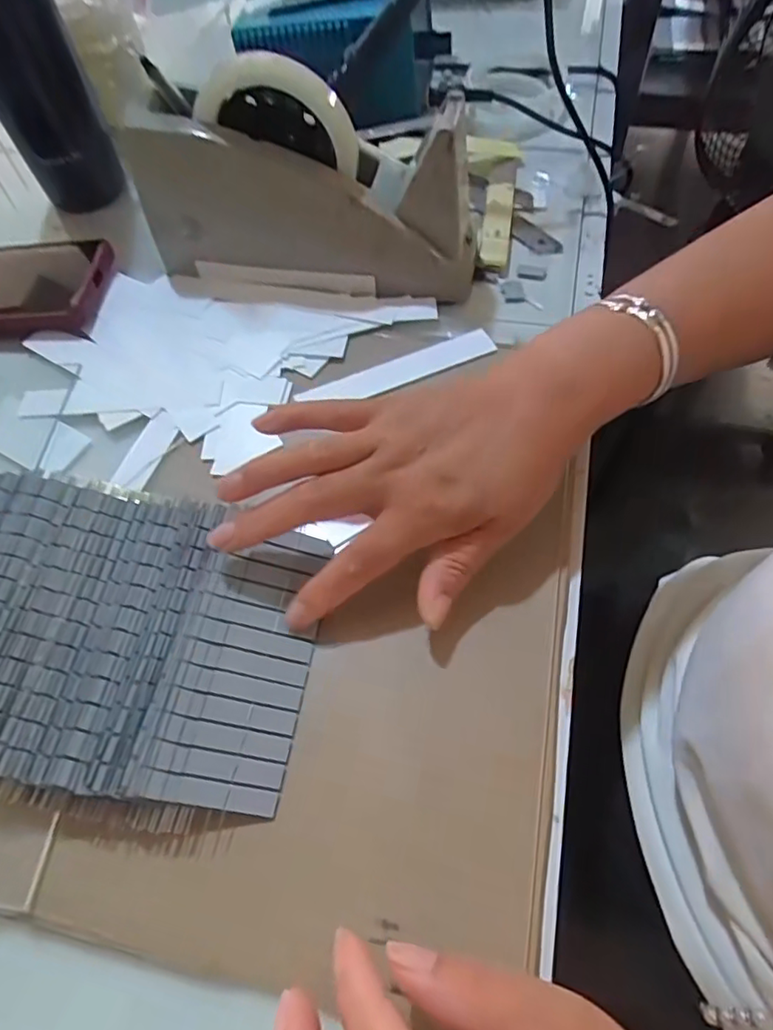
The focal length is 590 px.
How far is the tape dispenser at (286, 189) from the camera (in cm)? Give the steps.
Endpoints: (120, 153), (469, 189)
Real size ≈ 22.0 cm
Size in the image = sqrt((469 - 120)^2 + (189 - 153)^2) = 351 px
Depth = focal length * real size / size in the image = 590 * 22.0 / 351 = 37.0 cm
